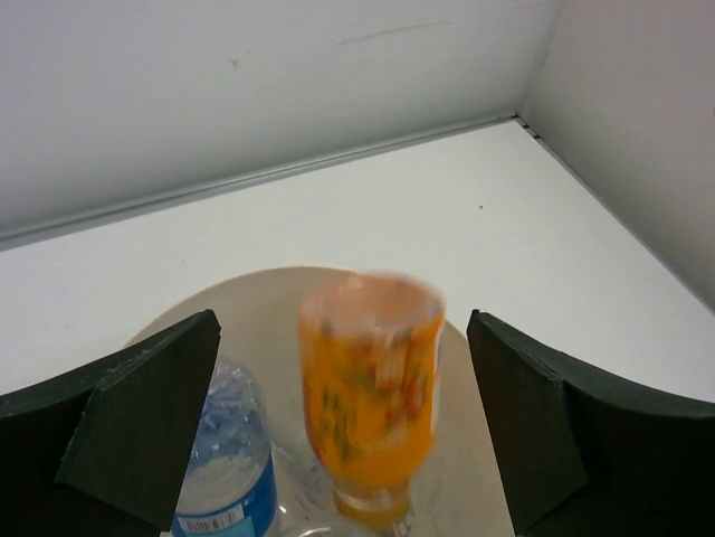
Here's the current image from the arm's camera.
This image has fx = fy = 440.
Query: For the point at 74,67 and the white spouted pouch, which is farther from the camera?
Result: There isn't a white spouted pouch in this view.
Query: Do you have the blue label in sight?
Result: Yes
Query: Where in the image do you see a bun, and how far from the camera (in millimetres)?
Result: There isn't a bun in this view.
